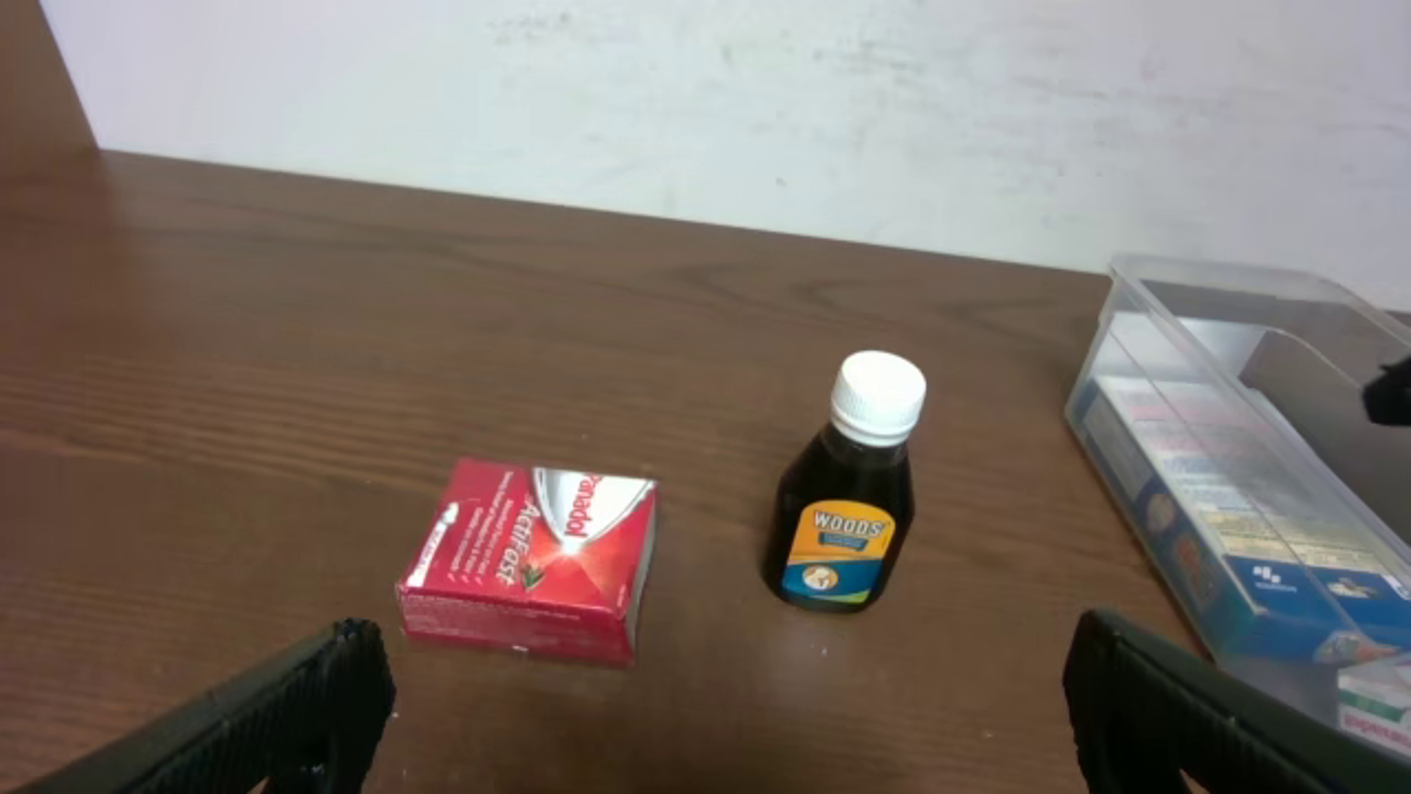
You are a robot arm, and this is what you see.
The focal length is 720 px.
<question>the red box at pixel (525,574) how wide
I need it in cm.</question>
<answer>8.3 cm</answer>
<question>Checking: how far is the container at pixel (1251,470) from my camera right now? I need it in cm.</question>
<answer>29.2 cm</answer>
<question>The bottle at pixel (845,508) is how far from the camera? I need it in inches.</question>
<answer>10.3 in</answer>
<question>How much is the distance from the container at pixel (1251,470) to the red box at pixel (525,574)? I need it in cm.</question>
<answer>29.4 cm</answer>
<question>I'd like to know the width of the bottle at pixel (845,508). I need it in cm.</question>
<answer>4.5 cm</answer>
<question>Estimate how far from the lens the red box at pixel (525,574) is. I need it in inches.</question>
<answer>10.3 in</answer>
